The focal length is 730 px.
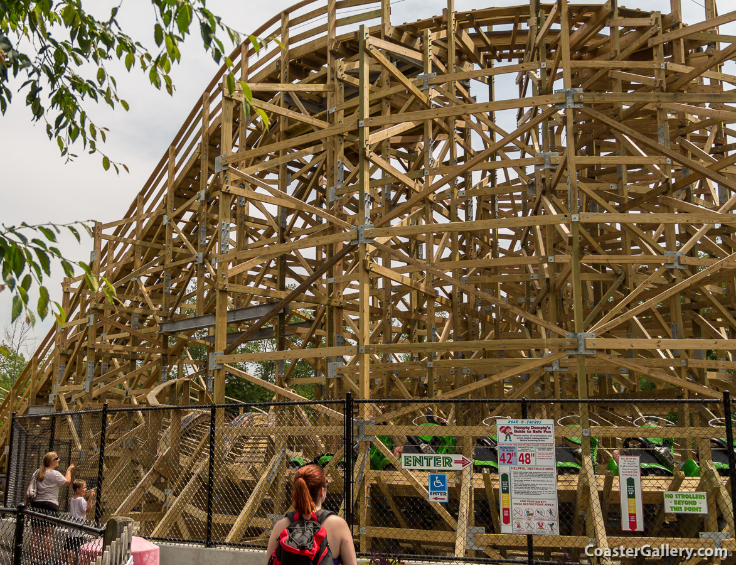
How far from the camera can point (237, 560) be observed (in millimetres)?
8305

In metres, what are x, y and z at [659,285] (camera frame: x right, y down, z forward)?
(5.61, 0.05, 13.96)

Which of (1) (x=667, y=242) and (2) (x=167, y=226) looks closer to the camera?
(1) (x=667, y=242)

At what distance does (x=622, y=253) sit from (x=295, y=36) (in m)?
7.97

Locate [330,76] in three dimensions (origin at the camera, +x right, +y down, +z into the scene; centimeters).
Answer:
(-75, -408, 1439)

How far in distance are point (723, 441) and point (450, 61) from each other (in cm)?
798

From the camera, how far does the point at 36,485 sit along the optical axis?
958cm

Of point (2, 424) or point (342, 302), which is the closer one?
point (342, 302)

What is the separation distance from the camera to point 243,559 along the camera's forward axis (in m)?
8.27

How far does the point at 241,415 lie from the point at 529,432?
5.17m

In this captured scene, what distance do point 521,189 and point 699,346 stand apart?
5.45 metres

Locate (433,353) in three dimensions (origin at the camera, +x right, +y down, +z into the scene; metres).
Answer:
(1.25, 1.36, 13.95)

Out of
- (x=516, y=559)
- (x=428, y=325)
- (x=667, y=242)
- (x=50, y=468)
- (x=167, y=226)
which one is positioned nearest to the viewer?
(x=516, y=559)

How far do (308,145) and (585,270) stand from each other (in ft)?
23.0

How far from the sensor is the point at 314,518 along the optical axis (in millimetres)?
4383

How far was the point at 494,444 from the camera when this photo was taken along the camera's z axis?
10.9 m

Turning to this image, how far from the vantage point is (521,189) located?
1406 centimetres

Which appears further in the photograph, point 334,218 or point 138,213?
point 138,213

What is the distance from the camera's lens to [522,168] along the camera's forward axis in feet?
47.4

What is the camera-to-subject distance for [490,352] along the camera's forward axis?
16906 millimetres

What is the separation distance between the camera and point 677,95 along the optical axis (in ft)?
34.3

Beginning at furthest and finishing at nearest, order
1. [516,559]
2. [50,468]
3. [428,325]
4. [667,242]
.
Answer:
[428,325] → [667,242] → [50,468] → [516,559]

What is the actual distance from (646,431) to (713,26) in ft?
22.9
